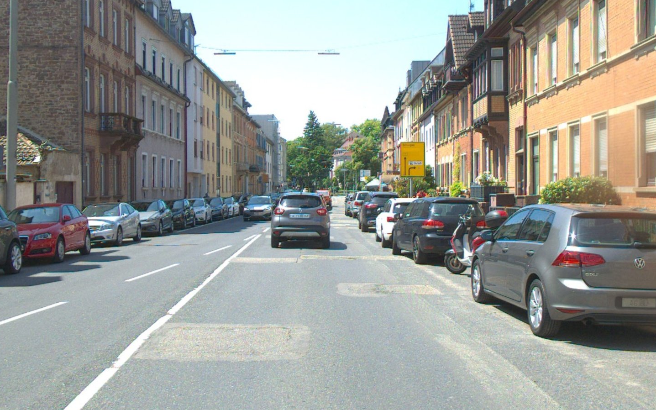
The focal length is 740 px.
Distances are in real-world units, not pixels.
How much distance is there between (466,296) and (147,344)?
19.6 ft

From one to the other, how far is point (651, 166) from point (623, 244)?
9978 mm

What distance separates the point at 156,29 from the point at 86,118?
43.5ft

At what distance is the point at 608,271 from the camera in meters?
7.37

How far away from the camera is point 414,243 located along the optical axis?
16920mm

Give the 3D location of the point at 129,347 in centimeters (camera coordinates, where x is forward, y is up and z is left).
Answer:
(781, -144, 211)

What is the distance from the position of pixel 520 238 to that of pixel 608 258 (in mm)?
1727

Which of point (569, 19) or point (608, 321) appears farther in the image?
point (569, 19)

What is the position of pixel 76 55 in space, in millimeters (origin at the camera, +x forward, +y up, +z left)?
(32026, 6240, 11043)

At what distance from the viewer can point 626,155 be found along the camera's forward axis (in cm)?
1896

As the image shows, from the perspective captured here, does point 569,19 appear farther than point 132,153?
No

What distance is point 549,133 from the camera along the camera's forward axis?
2593cm

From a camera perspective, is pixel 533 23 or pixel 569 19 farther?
pixel 533 23

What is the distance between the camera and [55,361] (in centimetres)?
725

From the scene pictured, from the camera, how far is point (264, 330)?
8.87 m

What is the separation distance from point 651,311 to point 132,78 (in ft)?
120

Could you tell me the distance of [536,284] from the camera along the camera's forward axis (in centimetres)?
859

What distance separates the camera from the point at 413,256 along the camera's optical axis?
2009 centimetres

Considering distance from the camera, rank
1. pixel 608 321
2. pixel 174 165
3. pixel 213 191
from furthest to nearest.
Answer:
pixel 213 191 > pixel 174 165 > pixel 608 321

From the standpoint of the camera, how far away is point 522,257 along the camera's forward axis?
30.0 feet

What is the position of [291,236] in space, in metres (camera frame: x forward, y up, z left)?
(20.86, -0.84, 1.05)

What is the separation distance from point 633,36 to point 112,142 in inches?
964

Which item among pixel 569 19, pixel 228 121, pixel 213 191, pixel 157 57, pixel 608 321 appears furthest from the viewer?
pixel 228 121
